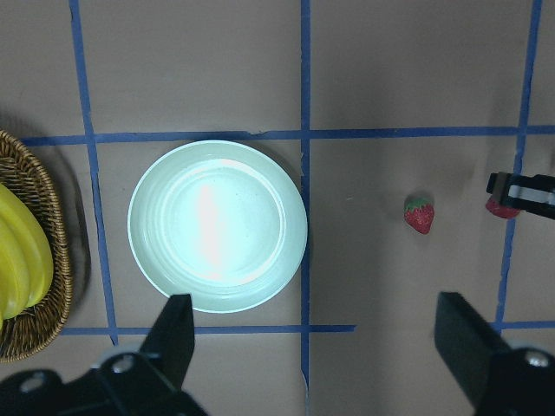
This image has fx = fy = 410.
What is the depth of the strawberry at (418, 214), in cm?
45.0
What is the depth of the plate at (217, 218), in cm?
45.4
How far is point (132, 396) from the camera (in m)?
0.087
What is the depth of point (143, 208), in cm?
45.2
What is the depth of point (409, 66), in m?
0.431
